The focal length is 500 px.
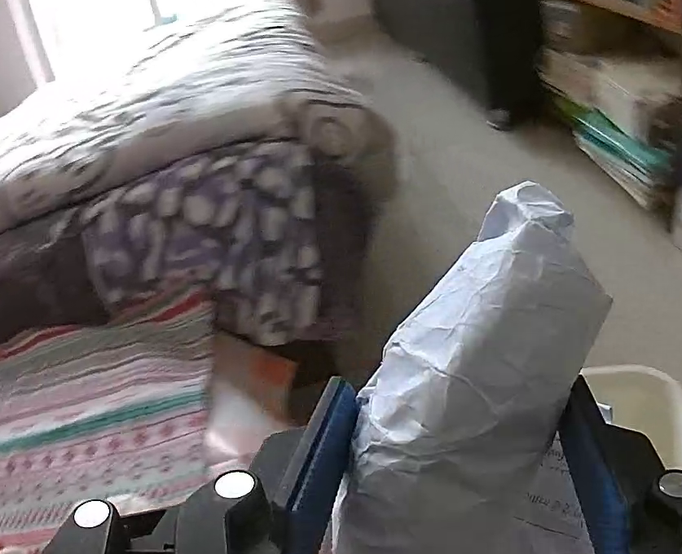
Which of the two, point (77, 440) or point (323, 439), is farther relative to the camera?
point (77, 440)

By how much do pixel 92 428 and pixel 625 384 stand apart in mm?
449

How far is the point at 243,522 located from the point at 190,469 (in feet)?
1.044

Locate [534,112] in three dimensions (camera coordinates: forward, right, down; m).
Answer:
(1.131, 0.464, -0.411)

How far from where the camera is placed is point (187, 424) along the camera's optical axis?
39.4 cm

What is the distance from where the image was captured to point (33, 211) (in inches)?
23.33

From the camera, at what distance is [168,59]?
0.980 metres

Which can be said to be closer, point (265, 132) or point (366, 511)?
point (366, 511)

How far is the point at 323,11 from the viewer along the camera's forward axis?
223.2cm

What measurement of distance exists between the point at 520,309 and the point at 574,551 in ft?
0.221

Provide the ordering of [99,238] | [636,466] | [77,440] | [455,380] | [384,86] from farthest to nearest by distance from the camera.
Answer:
[384,86]
[99,238]
[77,440]
[455,380]
[636,466]

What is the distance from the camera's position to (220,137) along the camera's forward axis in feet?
1.856

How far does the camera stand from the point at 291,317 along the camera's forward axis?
21.06 inches

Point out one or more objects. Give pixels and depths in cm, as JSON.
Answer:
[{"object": "cream trash bin", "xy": [656, 394], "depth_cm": 29.7}, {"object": "crumpled pale grey paper wad", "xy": [485, 427], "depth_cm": 9.5}]

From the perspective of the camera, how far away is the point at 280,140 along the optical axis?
56.8cm

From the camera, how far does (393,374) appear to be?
0.108 meters

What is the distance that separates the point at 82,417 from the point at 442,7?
1.202 m

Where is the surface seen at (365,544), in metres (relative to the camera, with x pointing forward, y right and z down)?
(0.103, 0.003, 0.061)
